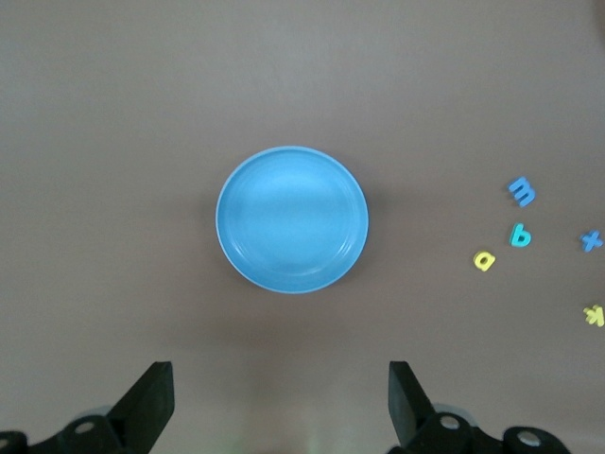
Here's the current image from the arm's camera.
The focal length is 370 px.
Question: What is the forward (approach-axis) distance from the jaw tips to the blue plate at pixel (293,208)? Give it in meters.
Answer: 0.333 meters

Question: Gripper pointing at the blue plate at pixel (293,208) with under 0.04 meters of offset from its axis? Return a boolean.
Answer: false

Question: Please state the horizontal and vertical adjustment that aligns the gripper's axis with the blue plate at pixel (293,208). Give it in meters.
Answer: left 0.006 meters and up 0.063 meters

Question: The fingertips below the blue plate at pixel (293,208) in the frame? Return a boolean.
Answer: true

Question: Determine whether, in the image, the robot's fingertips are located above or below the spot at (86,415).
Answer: above

